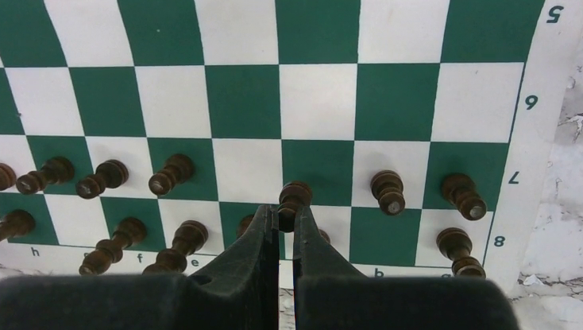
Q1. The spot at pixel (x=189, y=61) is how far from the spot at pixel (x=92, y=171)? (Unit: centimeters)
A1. Approx. 9.0cm.

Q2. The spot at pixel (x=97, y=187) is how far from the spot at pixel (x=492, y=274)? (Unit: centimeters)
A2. Approx. 21.8cm.

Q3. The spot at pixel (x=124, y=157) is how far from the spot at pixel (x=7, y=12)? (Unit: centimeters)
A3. Approx. 8.8cm.

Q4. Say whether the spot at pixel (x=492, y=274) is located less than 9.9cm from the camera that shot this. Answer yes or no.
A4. No.

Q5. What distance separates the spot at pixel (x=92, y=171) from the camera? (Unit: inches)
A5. Approx. 7.9in.

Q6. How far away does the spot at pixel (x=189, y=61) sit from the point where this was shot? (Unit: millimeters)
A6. Approx. 170mm.

